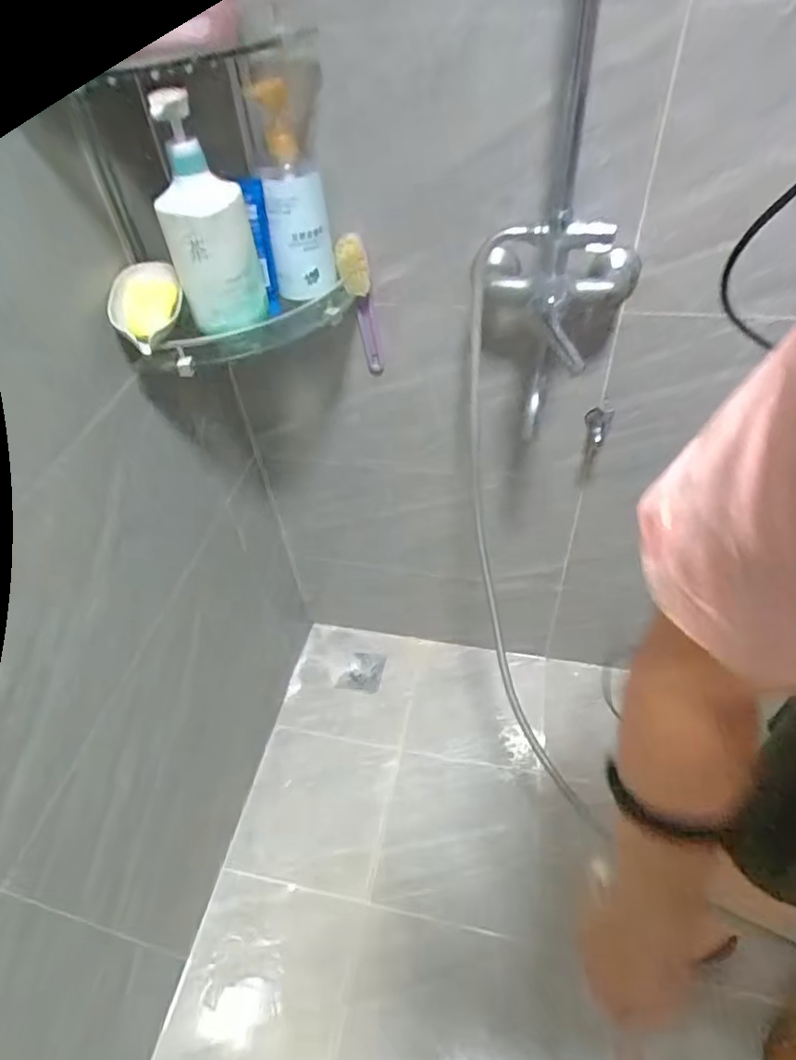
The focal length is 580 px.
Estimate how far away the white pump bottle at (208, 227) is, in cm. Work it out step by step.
Edge pixels: (160, 88), (238, 331)
Physical span ~ 26.4 cm
Span in the image = sqrt((238 - 160)**2 + (331 - 88)**2) = 255 px
Depth = focal length * physical span / span in the image = 580 * 26.4 / 255 = 60.0 cm
